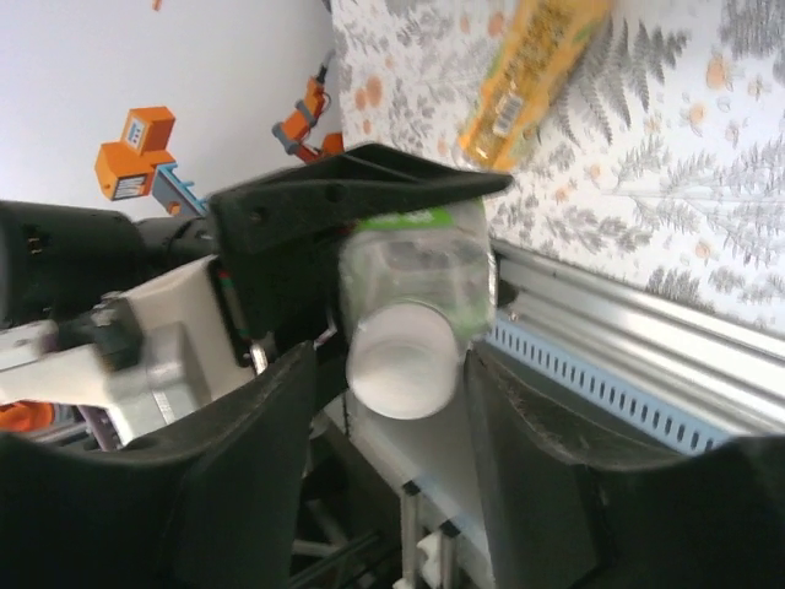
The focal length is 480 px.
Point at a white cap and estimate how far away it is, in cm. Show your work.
Pixel: (405, 356)
Edge pixels: (394, 418), (413, 303)
Size in the image = sqrt((413 - 394)**2 + (418 - 303)**2) = 117 px
Real size ~ 3.6 cm
Depth = focal length * real size / size in the image = 480 * 3.6 / 117 = 14.8 cm
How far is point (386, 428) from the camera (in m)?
0.932
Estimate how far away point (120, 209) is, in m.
0.677
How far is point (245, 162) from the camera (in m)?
0.756
